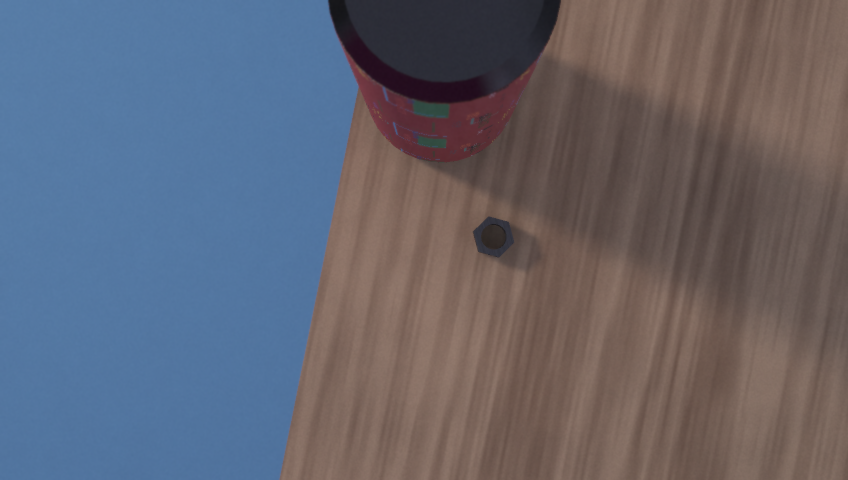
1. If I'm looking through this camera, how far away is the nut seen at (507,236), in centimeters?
Estimated at 34.4cm.
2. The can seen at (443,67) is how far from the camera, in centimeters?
Somewhere near 21.8cm.
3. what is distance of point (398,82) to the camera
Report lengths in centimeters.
It's about 22.0cm away.
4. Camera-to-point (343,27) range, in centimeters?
I'd estimate 22.1cm.
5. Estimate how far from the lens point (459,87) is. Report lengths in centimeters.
Approximately 21.9cm.
